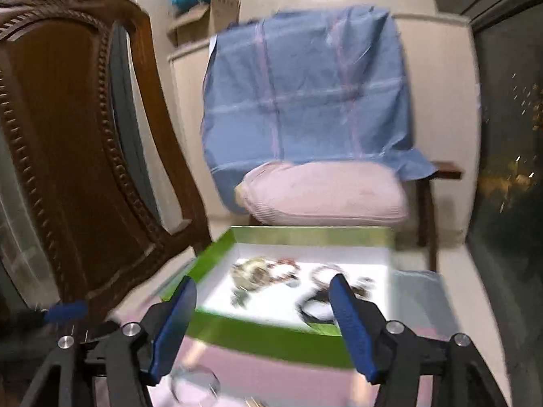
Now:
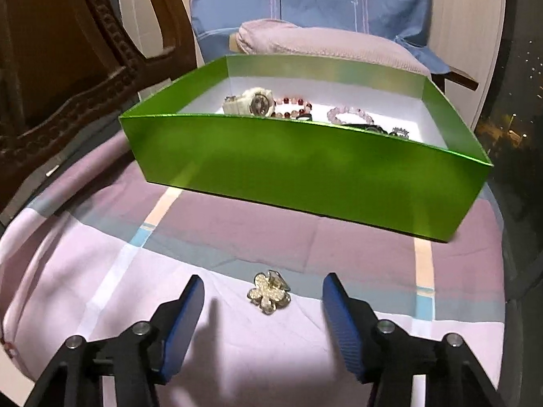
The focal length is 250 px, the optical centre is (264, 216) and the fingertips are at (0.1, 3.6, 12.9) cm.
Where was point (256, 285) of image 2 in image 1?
[246, 405]
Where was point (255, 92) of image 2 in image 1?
[255, 267]
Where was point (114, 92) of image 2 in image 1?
[150, 265]
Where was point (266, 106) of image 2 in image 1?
[264, 275]
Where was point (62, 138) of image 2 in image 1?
[117, 299]
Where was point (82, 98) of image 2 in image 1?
[128, 271]
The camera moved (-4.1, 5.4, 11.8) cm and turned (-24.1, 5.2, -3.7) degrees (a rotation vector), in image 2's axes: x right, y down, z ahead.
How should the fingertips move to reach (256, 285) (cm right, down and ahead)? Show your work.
Match in image 1: (246, 405)
Lens distortion: too large to triangulate
Depth ~ 13.5 cm
Right of the camera = (x - centre x) * depth / focal length = (256 - 264) * 13.5 / 250 = -0.4 cm
Down from the camera = (y - centre y) * depth / focal length = (285 - 216) * 13.5 / 250 = 3.7 cm
Offset = (right, down, depth) - fingertips = (-0.4, 3.7, 13.5) - (0.1, 3.6, 12.9) = (-0.5, 0.1, 0.6) cm
Between the fingers? maybe
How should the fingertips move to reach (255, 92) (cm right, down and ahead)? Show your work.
Match in image 1: (255, 267)
Lens distortion: too large to triangulate
Depth ~ 25.3 cm
Right of the camera ~ -1.0 cm
Down from the camera ~ -13.9 cm
Offset = (right, down, depth) - fingertips = (-1.0, -13.9, 25.3) - (0.1, 3.6, 12.9) = (-1.1, -17.5, 12.4) cm
Between the fingers? no
